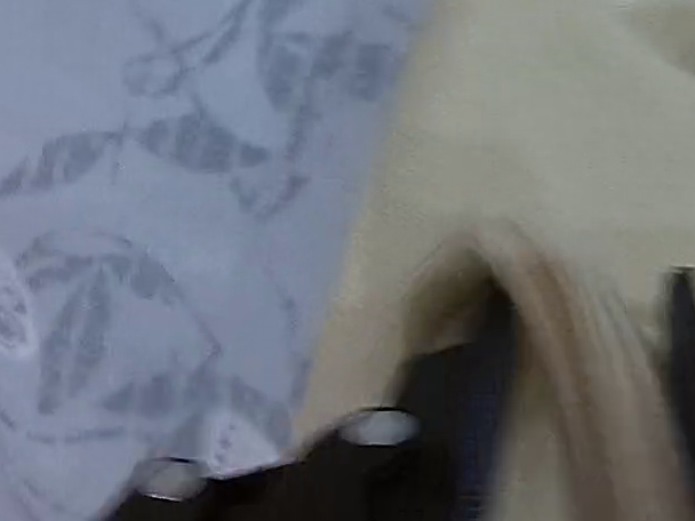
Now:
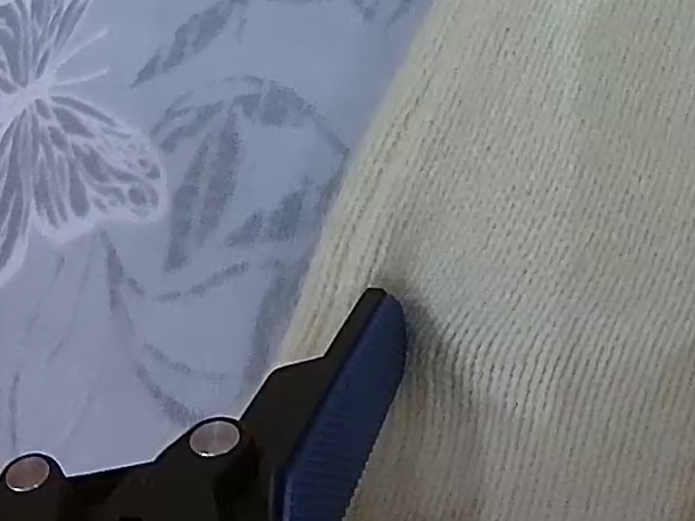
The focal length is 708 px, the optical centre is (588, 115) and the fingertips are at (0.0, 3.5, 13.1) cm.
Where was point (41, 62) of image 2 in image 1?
out of view
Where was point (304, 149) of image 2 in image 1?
[175, 330]
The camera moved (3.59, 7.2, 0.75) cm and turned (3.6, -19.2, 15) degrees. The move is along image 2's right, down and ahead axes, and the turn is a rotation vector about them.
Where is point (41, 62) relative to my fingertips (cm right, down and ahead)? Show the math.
In image 1: out of view, so can't triangulate
Estimated depth ~ 17.3 cm
Right of the camera ~ -17.2 cm
Down from the camera ~ -1.7 cm
Offset = (right, down, depth) - fingertips = (-17.2, -1.7, 17.3) - (0.0, 3.5, 13.1) = (-17.2, -5.2, 4.2) cm
If I closed now, would that point be between the fingertips? no
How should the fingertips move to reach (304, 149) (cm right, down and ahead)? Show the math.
In image 1: (175, 330)
Lens distortion: too large to triangulate
Estimated depth ~ 15.5 cm
Right of the camera ~ -6.6 cm
Down from the camera ~ 0.8 cm
Offset = (right, down, depth) - fingertips = (-6.6, 0.8, 15.5) - (0.0, 3.5, 13.1) = (-6.6, -2.7, 2.4) cm
If I closed now, would that point be between the fingertips? no
